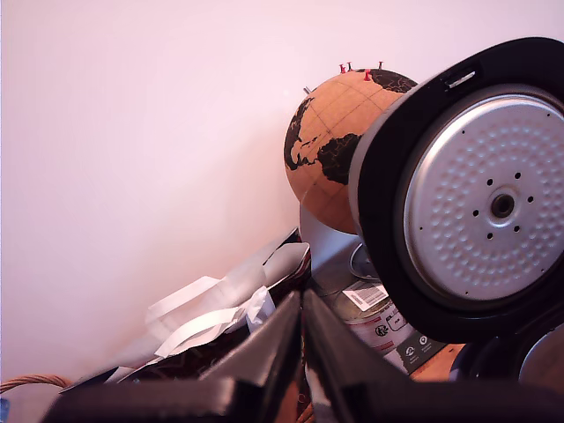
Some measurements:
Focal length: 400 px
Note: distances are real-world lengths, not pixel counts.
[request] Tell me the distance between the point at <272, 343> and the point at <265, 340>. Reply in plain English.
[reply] Around 0.2 cm, point to point.
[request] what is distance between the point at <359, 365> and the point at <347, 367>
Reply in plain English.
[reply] The distance is about 0.3 cm.
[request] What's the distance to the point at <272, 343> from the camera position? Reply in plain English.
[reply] The depth is 9.5 cm.
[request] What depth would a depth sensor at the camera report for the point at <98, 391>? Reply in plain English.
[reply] 5.8 cm or so.
